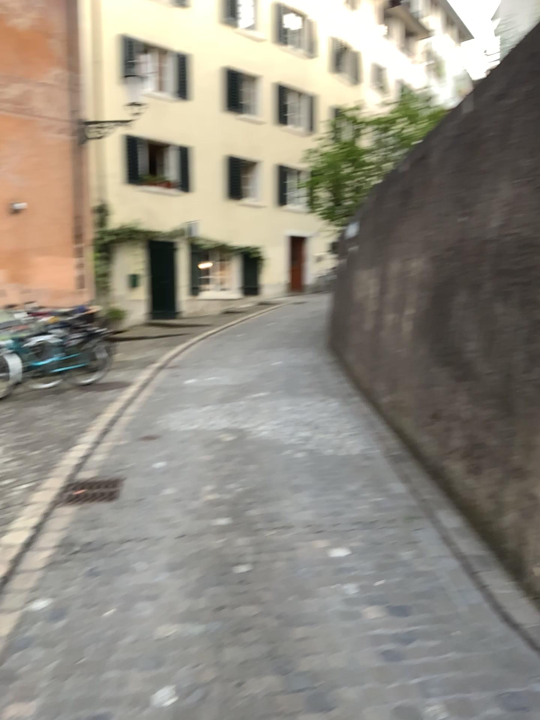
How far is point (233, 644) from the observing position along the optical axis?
8.05 feet

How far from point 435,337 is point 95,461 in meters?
2.82

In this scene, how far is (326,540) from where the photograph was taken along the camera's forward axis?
3.39 metres

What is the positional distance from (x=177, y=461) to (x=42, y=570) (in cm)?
181

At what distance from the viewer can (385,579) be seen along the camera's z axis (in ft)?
9.66

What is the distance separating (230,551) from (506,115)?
2.83 metres

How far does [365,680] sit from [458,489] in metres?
1.58

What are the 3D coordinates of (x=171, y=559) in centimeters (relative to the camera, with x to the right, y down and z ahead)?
(-52, 106, 319)

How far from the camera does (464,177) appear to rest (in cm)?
390

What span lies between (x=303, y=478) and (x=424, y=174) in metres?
2.62

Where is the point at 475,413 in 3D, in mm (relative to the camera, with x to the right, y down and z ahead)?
(1157, 315, 3430)

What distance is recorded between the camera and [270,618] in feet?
8.63

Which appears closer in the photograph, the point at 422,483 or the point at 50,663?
the point at 50,663

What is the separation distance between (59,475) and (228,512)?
1.53 m

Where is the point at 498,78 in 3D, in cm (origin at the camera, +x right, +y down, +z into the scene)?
(132, -163, 353)

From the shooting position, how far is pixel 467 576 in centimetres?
292

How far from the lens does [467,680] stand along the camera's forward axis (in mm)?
2236

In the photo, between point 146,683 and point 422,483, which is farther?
point 422,483

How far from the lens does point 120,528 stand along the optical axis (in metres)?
3.59

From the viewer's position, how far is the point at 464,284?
147 inches
